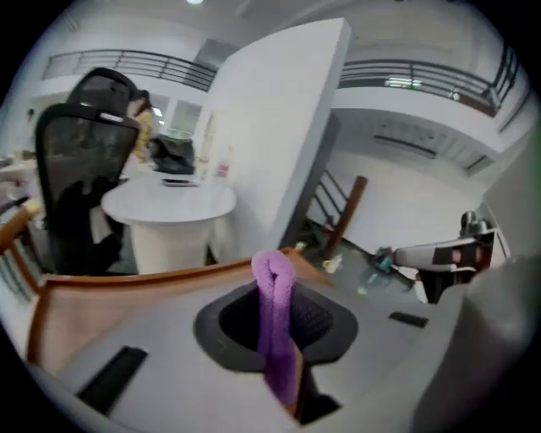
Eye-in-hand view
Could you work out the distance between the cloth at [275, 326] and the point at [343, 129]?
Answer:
358.9 cm
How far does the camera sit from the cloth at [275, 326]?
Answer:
7.7 cm
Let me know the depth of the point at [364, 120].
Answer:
170.4 cm
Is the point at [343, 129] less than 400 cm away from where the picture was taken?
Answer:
Yes
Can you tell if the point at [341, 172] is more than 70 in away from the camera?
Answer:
Yes
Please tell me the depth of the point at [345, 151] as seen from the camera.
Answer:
257.3 cm
